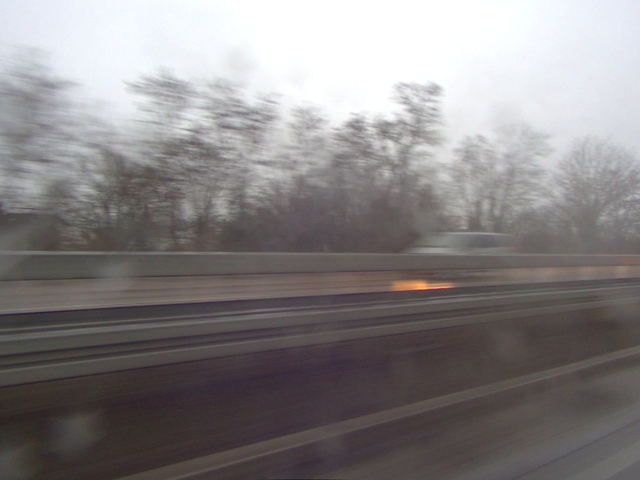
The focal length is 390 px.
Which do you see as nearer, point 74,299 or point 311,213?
point 74,299

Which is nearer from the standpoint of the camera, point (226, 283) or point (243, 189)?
point (226, 283)

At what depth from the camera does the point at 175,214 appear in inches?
908

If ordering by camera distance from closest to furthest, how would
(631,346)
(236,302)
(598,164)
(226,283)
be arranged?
(226,283) → (236,302) → (631,346) → (598,164)

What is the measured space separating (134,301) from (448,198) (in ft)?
101

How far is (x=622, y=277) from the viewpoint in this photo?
8.83 metres

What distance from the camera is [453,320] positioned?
4.68 metres

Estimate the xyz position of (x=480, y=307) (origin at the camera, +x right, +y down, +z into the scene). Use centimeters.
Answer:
(204, 82, 507)

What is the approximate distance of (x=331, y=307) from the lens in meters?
3.81

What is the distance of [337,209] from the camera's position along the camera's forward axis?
24.3m

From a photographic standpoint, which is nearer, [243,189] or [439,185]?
[243,189]

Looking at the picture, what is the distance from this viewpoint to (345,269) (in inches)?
162

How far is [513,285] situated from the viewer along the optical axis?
20.0 ft

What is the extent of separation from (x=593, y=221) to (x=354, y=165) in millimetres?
31651

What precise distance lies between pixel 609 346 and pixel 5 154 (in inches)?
832

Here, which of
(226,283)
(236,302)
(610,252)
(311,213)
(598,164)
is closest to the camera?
(226,283)

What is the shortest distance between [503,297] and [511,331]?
3.58 ft

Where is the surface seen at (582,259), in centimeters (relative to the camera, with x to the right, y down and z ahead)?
(436, 31, 672)

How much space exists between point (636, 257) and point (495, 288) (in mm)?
3989

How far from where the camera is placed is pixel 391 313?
13.9 feet

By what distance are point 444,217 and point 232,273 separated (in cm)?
3135

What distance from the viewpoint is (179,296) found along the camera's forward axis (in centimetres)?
346

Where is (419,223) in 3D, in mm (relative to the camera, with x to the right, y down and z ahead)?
(7023, -1121, 28257)
